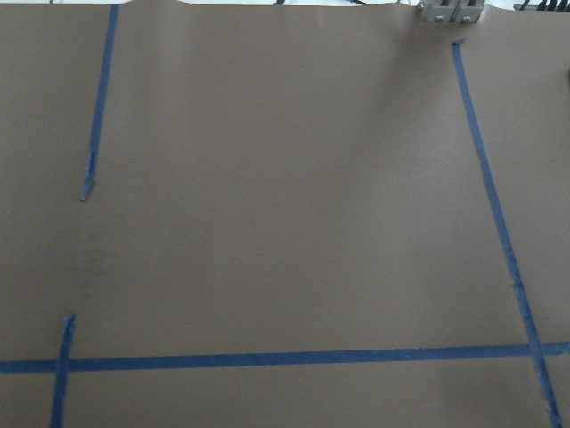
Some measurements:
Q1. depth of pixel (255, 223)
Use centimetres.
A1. 39.1 cm

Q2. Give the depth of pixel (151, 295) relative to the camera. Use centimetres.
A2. 36.2 cm

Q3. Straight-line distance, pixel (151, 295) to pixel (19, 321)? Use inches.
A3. 4.4 in

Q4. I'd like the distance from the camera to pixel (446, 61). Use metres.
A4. 0.476 m

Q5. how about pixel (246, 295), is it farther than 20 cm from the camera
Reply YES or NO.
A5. YES

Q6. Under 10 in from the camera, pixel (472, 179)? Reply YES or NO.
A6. NO

